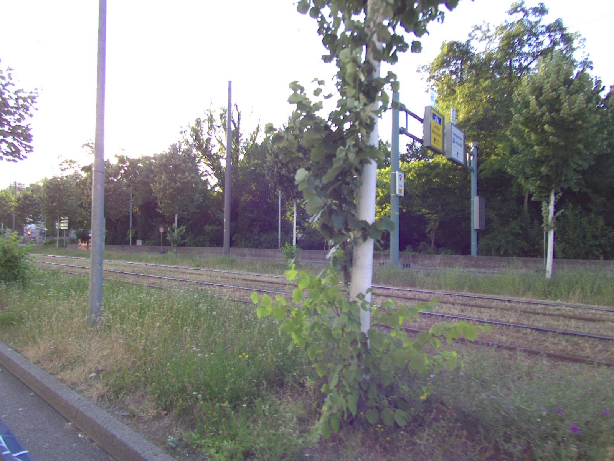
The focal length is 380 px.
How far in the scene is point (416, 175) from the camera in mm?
25256

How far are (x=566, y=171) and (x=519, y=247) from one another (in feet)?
44.0

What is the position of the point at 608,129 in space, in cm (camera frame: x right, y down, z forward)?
(824, -269, 1081)

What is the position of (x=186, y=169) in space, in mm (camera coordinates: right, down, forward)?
(-7562, -3691, 23719)

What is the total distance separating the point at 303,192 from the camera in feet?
56.7

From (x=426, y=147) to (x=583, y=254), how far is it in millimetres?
26761

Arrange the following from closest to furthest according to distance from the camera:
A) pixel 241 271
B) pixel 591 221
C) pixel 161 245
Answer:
pixel 241 271
pixel 591 221
pixel 161 245

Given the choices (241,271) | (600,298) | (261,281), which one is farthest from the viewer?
(241,271)

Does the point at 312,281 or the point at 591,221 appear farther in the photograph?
the point at 591,221

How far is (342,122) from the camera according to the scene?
2.85m

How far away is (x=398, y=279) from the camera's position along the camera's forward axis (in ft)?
41.4

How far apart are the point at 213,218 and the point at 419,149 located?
24654 mm

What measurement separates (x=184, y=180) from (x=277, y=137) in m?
22.4

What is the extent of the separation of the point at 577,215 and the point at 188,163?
23.4m

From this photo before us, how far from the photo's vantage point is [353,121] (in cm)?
287

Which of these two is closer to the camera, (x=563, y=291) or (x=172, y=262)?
(x=563, y=291)

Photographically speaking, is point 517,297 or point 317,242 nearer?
point 517,297

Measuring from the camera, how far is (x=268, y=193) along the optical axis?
114ft

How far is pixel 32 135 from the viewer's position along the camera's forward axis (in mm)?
10101

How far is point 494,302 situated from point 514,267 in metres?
2.13

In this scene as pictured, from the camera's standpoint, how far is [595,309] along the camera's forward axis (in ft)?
26.5

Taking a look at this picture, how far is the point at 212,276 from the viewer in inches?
539

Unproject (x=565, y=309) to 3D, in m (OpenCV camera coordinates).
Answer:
(5.07, 1.51, 7.74)
